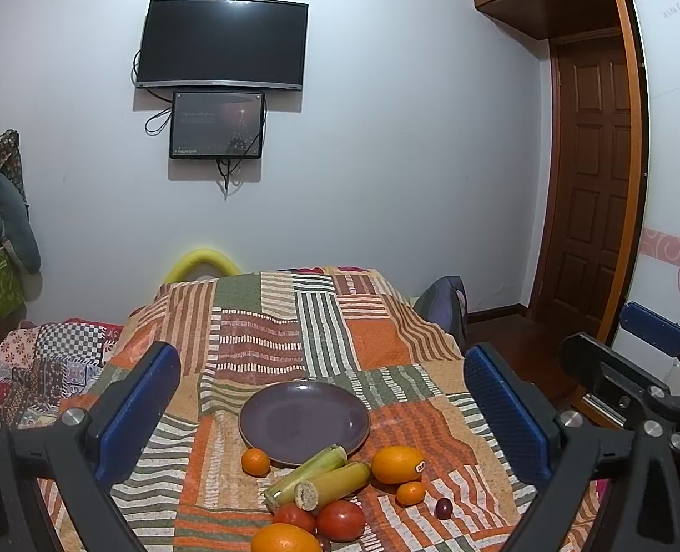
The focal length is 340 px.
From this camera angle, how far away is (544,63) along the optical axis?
1.720 m

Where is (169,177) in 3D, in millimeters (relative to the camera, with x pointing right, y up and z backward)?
(-730, 412, -1290)

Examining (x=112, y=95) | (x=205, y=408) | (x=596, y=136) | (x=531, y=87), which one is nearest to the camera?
(x=205, y=408)

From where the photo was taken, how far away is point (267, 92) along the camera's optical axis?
1.311 metres

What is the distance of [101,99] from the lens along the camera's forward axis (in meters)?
1.059

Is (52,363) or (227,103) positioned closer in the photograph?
(52,363)

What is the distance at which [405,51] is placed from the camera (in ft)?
4.737

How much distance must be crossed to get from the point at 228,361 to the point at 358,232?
3.809 feet

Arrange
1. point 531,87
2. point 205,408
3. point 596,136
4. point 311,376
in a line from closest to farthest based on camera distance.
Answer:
point 205,408 → point 311,376 → point 596,136 → point 531,87

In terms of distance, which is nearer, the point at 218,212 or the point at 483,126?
the point at 218,212

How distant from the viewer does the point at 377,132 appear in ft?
5.052

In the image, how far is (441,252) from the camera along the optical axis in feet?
6.199

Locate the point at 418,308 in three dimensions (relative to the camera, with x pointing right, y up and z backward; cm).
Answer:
(41.2, -17.5, -176.8)

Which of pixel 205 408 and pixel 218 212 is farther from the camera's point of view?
pixel 218 212

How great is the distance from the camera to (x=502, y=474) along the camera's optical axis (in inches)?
14.26

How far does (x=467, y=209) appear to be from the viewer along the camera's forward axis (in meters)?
1.865

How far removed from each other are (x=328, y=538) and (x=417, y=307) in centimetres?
155.9

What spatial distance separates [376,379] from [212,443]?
12.06 inches

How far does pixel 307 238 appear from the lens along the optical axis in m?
1.592

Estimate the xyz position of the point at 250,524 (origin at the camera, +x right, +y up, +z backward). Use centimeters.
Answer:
(-9.3, -27.8, -29.4)

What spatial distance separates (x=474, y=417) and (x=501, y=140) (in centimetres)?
184.9

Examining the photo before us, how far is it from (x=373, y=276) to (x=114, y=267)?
1.171 meters

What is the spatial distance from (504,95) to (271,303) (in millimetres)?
1908
